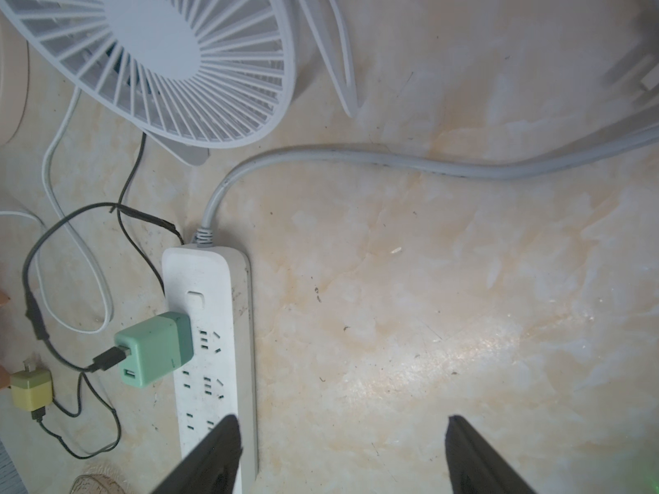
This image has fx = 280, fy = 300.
Would you say the white fan @ <190, 66> is less than 13 inches from the gripper's fingertips? Answer yes or no. Yes
Would you say the mint-green cube adapter @ <157, 342> is less than 12 inches from the gripper's fingertips? Answer yes or no. Yes
Would you say the power strip @ <204, 275> is less than 3 inches from the gripper's fingertips? Answer yes or no. No
